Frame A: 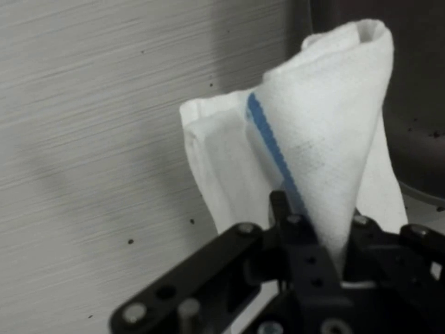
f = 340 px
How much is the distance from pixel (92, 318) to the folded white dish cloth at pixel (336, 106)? About 288 mm
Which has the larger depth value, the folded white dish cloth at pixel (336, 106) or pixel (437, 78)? Pixel (437, 78)
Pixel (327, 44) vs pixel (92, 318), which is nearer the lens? Pixel (327, 44)
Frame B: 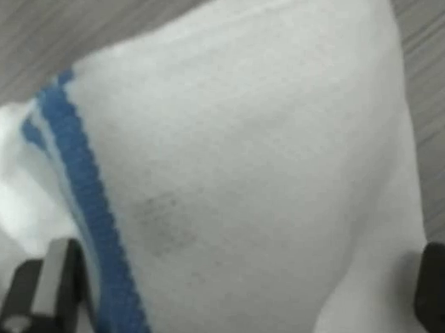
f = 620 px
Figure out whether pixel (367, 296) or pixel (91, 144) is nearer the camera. Pixel (91, 144)
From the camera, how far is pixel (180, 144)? About 126 mm
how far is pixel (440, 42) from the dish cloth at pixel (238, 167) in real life About 61 mm
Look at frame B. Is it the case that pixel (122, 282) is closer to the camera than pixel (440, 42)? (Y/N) Y
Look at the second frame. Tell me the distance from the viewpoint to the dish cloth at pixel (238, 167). About 129 mm
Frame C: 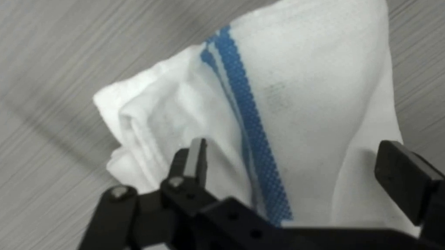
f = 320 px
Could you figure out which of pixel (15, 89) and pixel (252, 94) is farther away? Pixel (15, 89)
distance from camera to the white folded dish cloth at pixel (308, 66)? About 134 mm
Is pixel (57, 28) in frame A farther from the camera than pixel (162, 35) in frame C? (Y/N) Y
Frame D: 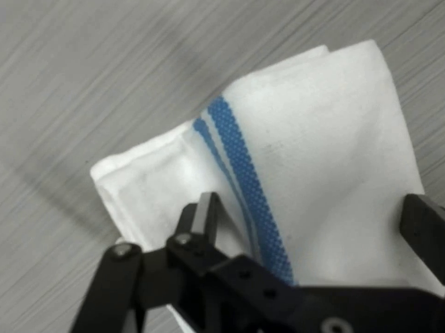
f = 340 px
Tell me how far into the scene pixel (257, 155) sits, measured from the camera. About 137 mm
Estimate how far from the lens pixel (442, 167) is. About 164 mm
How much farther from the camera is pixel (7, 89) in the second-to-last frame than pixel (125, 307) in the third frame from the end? 37 mm
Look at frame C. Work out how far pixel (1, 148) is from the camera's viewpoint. About 183 mm
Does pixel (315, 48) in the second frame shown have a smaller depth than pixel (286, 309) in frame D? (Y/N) N
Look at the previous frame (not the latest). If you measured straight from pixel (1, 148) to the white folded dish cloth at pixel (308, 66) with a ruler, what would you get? About 172 mm
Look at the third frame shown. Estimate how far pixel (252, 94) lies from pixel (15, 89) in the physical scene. About 123 mm
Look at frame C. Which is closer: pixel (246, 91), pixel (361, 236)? Pixel (361, 236)
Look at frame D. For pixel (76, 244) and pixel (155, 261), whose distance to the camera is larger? Pixel (76, 244)
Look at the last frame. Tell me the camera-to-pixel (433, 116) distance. About 155 mm
